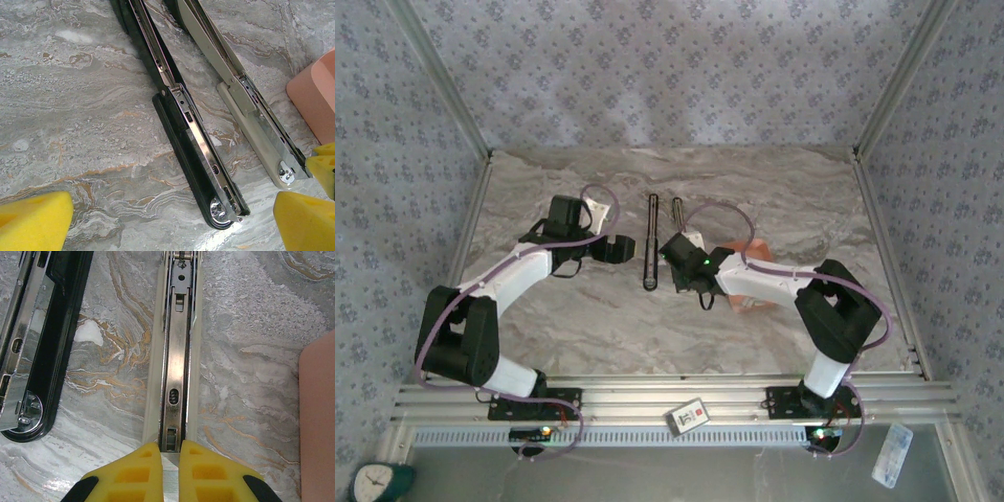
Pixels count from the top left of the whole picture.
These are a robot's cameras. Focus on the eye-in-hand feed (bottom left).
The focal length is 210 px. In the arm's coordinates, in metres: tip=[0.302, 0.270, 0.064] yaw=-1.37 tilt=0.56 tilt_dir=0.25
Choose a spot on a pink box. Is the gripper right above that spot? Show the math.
Pink box: at (318, 418)
Going straight down, the gripper lands at: (170, 448)
Error right in the image: about 0.084 m
Error up in the image: about 0.012 m
Image right, in the arm's axes = (cos(yaw), sin(yaw)) = (cos(-1.37), sin(-1.37)) = (0.199, -0.980)
Image up, in the arm's axes = (-sin(yaw), cos(yaw)) = (0.980, 0.199)
Move = error right * image right + error up * image up = 0.084 * (0.199, -0.980) + 0.012 * (0.980, 0.199) = (0.028, -0.080) m
Goal = tip + move = (0.302, 0.270) + (0.028, -0.080) = (0.330, 0.190) m
Length of the move = sqrt(0.028^2 + (-0.080)^2) = 0.085 m
Lined up (within 0.02 m)? 0.085 >= 0.02, so no
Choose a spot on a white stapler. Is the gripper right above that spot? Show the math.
White stapler: at (178, 355)
Going straight down, the gripper lands at: (170, 448)
Error right in the image: about 0.005 m
Error up in the image: about 0.049 m
Image right, in the arm's axes = (cos(yaw), sin(yaw)) = (cos(-1.37), sin(-1.37)) = (0.199, -0.980)
Image up, in the arm's axes = (-sin(yaw), cos(yaw)) = (0.980, 0.199)
Move = error right * image right + error up * image up = 0.005 * (0.199, -0.980) + 0.049 * (0.980, 0.199) = (0.049, 0.005) m
Goal = tip + move = (0.302, 0.270) + (0.049, 0.005) = (0.351, 0.275) m
Length of the move = sqrt(0.049^2 + 0.005^2) = 0.049 m
Lined up (within 0.02 m)? 0.049 >= 0.02, so no
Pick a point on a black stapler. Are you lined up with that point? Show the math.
Black stapler: at (47, 340)
Going straight down, the gripper lands at: (170, 448)
Error right in the image: about -0.081 m
Error up in the image: about 0.065 m
Image right, in the arm's axes = (cos(yaw), sin(yaw)) = (cos(-1.37), sin(-1.37)) = (0.199, -0.980)
Image up, in the arm's axes = (-sin(yaw), cos(yaw)) = (0.980, 0.199)
Move = error right * image right + error up * image up = -0.081 * (0.199, -0.980) + 0.065 * (0.980, 0.199) = (0.048, 0.092) m
Goal = tip + move = (0.302, 0.270) + (0.048, 0.092) = (0.350, 0.362) m
Length of the move = sqrt(0.048^2 + 0.092^2) = 0.104 m
Lined up (within 0.02 m)? 0.104 >= 0.02, so no
